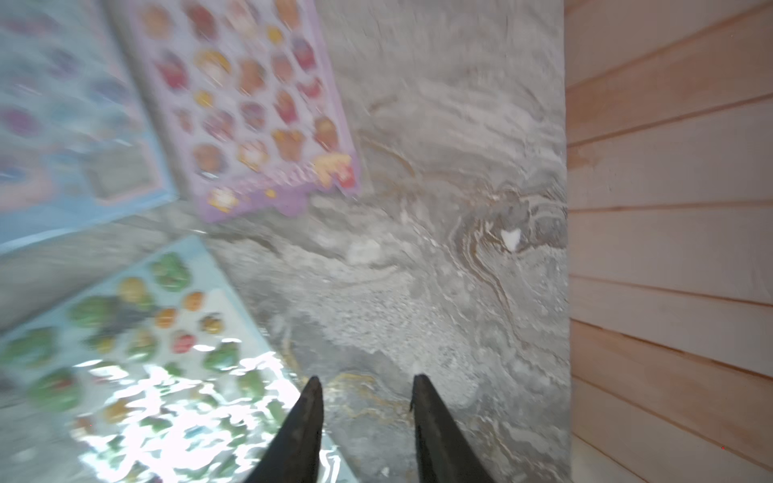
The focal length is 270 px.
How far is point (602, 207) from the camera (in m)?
0.266
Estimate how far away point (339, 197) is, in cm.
17.4
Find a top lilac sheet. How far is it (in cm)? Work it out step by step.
Pixel: (234, 57)
Opposite edges: (165, 121), (332, 74)
Span in the image = √((332 - 165)² + (121 - 74)²) = 173 px
Physical span ≈ 9.5 cm
Distance from the camera = focal length × physical span / span in the image = 270 × 9.5 / 173 = 14.8 cm
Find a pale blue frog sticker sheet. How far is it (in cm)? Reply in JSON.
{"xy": [84, 173], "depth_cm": 13.0}
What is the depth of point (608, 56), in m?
0.243
